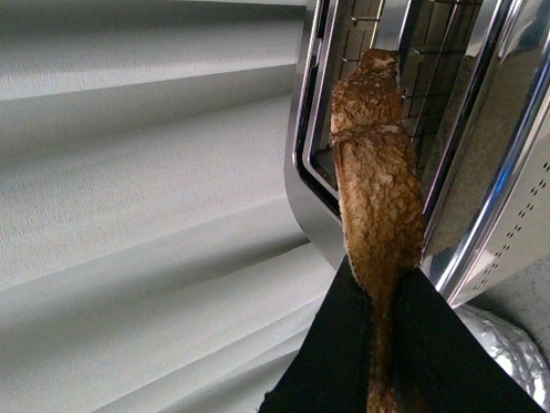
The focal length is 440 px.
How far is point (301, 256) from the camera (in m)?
0.486
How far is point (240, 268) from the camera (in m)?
0.461
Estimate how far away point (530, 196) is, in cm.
19.8
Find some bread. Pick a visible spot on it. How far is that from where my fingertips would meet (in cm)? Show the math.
Where the fingertips would meet: at (360, 251), depth ≈ 10.0 cm
Bread: at (373, 153), depth ≈ 8.6 cm
Ahead = object depth - fingertip depth = 8.6 - 10.0 = -1.4 cm
Right of the fingertips ≈ 0.1 cm
Down from the fingertips ≈ -2.2 cm
Total distance = √(ahead² + right² + down²) = √((-1.4)² + 0.1² + (-2.2)²) = 2.6 cm
